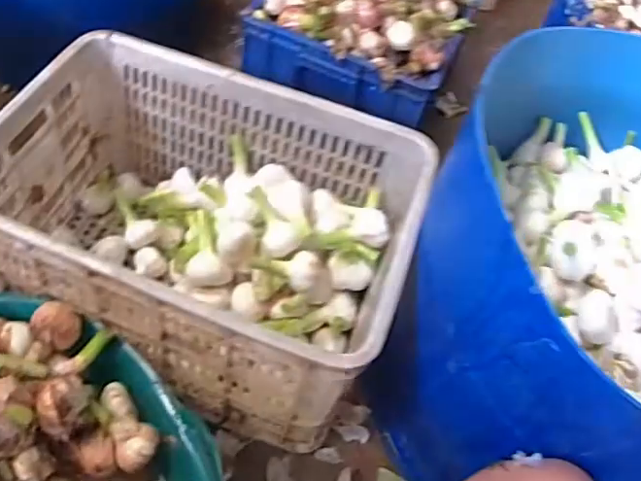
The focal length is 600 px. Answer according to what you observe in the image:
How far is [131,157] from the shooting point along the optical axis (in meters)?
0.970

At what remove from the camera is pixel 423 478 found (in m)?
0.763

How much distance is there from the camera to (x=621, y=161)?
825 mm

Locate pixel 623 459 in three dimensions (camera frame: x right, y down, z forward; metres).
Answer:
(0.247, 0.186, 0.422)

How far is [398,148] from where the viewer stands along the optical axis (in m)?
0.764

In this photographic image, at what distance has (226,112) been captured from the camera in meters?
0.828

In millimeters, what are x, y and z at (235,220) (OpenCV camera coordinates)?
(-118, -27, 827)

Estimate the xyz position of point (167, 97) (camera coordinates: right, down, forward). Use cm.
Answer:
(-22.5, -20.7, 83.9)

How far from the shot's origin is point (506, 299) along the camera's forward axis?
0.469 metres

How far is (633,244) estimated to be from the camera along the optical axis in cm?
65.3

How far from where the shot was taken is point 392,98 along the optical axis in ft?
3.231

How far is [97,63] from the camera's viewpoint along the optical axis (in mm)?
808
